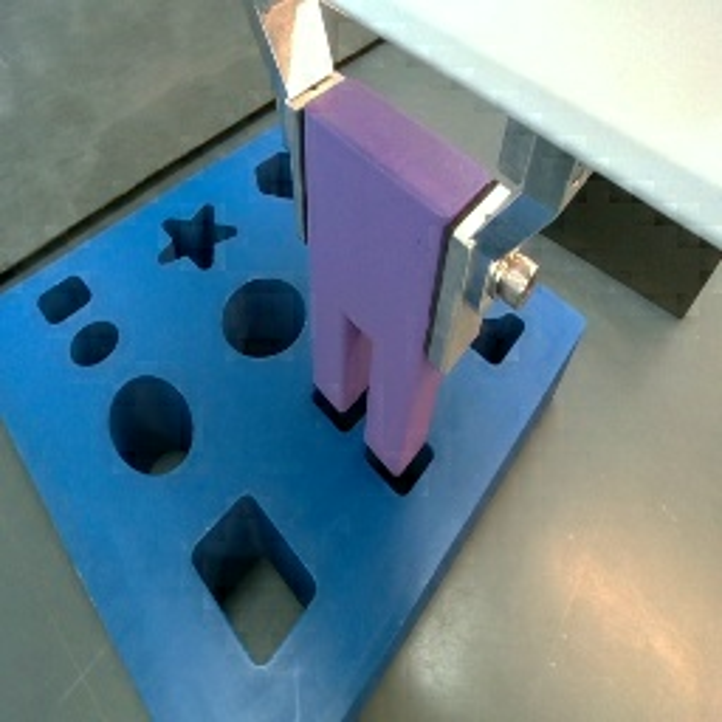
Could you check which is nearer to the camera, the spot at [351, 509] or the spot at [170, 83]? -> The closer one is the spot at [351, 509].
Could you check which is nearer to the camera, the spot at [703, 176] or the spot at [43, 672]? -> The closer one is the spot at [703, 176].
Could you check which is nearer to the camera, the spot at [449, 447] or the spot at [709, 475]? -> The closer one is the spot at [449, 447].
